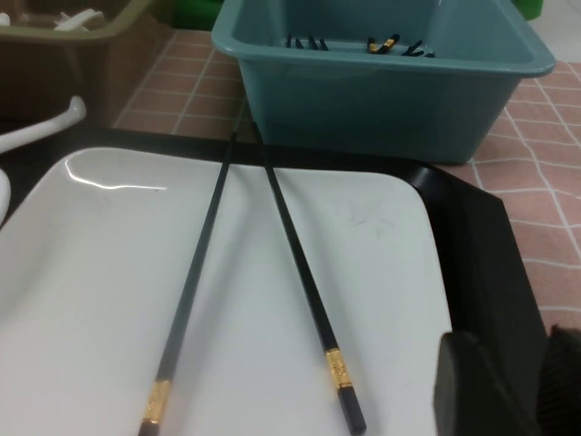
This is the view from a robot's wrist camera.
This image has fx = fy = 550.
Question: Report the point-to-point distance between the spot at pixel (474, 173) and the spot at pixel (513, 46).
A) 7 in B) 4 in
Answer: B

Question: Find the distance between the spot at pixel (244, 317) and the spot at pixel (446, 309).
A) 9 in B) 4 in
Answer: B

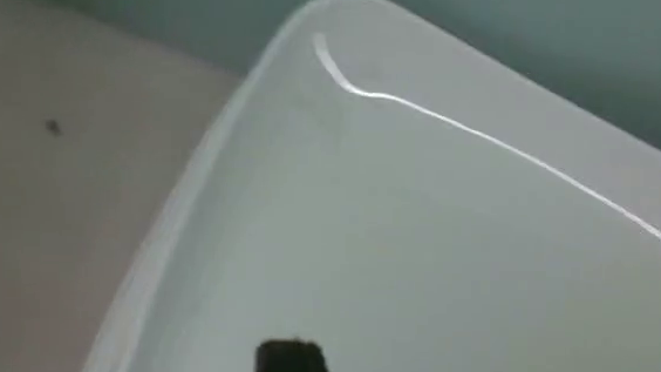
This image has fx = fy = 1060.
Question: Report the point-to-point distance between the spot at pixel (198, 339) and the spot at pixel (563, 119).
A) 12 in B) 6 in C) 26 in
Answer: B

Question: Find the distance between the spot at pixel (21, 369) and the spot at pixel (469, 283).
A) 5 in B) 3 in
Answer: A

